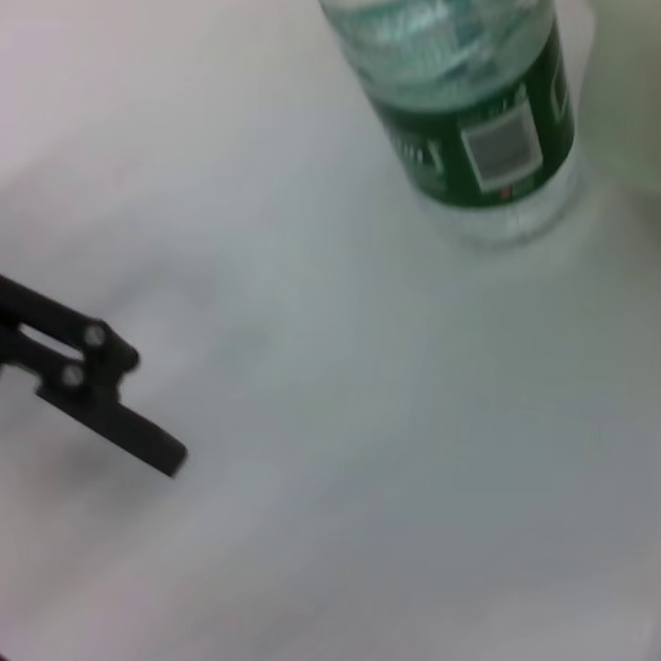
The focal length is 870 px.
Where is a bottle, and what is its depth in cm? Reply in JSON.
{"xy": [453, 52], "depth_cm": 22.0}
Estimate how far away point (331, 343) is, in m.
0.31
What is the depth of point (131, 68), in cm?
39.7
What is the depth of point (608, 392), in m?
0.27
